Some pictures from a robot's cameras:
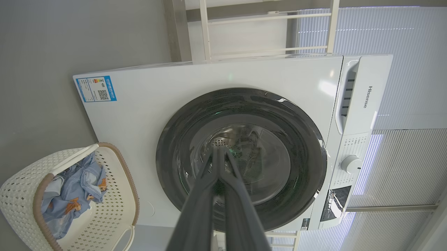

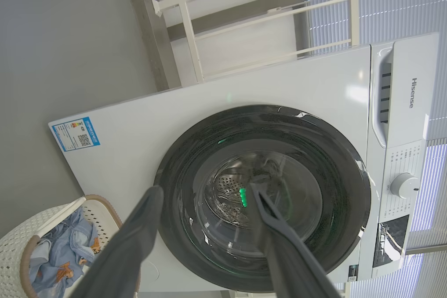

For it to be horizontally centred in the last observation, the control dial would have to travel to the left.
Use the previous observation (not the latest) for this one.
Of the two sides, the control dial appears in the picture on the right.
